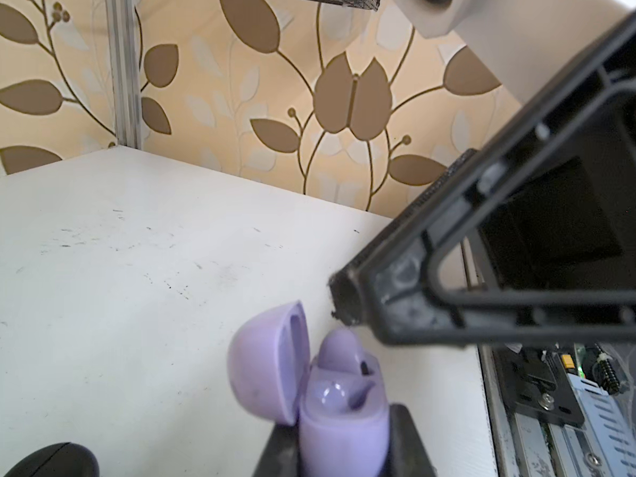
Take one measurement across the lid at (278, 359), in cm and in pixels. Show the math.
Physical size ≈ 1.9 cm
Edges: (229, 349), (307, 366)
Size in pixels = √((307 - 229)² + (366 - 349)²) = 80 px
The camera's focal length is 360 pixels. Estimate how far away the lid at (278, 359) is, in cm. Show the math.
Distance = focal length · physical size / size in pixels = 360 · 1.9 / 80 = 8.6 cm
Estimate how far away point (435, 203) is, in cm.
7.1
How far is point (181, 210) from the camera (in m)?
0.54
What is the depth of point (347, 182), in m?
0.73
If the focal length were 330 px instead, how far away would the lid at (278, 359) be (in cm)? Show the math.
Distance = focal length · physical size / size in pixels = 330 · 1.9 / 80 = 7.8 cm
